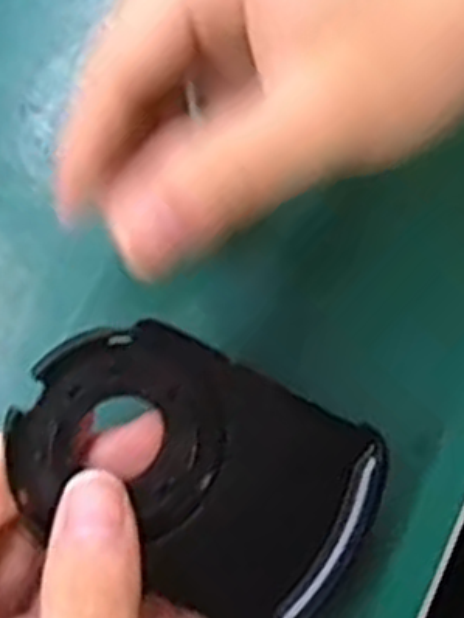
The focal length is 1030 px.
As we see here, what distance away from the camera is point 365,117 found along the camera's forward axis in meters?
0.233

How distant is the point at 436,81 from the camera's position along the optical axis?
0.234 meters

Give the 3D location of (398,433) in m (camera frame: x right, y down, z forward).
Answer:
(0.048, 0.036, 0.312)

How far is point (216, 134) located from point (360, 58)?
0.122ft

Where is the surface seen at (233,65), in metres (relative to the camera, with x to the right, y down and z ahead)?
(0.000, -0.055, 0.230)

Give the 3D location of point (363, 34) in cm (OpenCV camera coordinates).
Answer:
(3.0, -6.2, 22.9)

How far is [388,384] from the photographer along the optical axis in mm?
315

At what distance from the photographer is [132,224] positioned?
0.226 m

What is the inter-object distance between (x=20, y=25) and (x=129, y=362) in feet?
0.461

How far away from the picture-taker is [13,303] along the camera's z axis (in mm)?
311

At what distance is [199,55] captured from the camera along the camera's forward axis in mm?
230

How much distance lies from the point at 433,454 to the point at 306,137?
0.120 meters

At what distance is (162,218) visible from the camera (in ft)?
0.746

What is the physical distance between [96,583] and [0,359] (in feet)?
0.319

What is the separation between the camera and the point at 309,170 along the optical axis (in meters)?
0.234

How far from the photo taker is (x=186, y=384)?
0.248 meters
